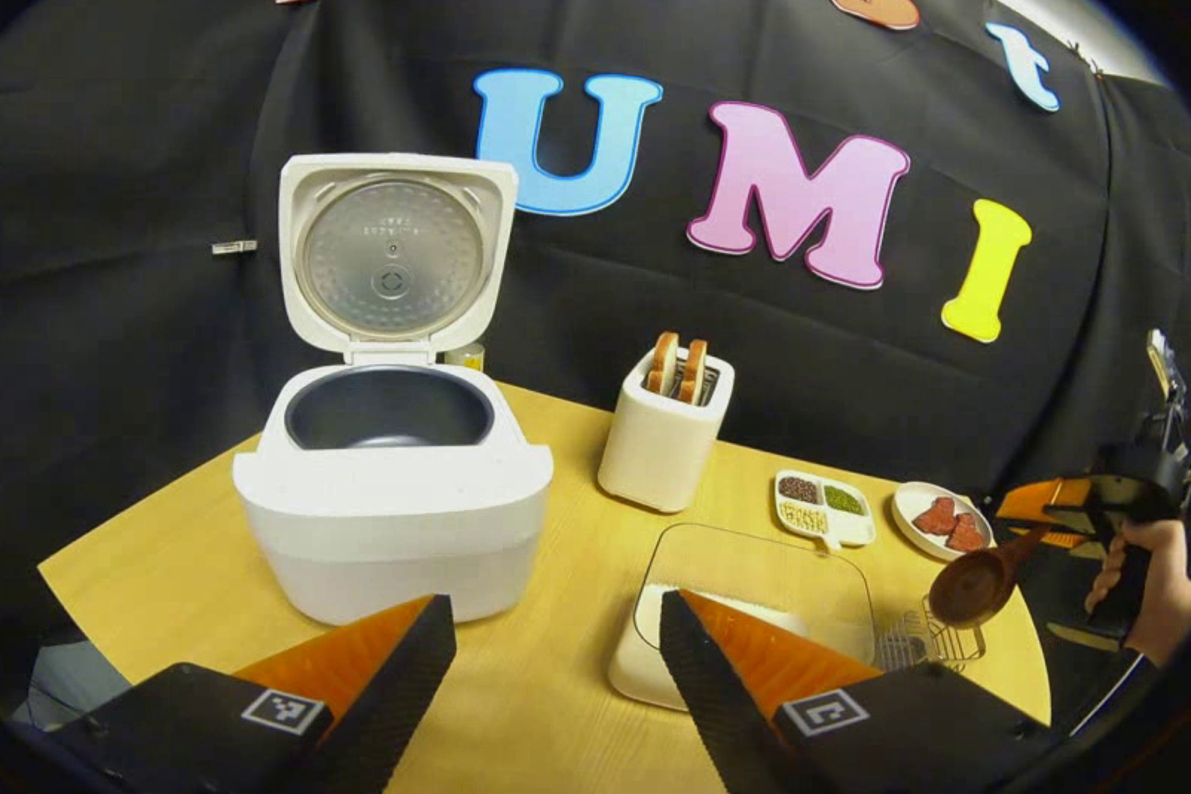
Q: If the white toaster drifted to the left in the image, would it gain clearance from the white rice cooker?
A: no
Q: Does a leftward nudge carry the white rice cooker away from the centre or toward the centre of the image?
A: away from the centre
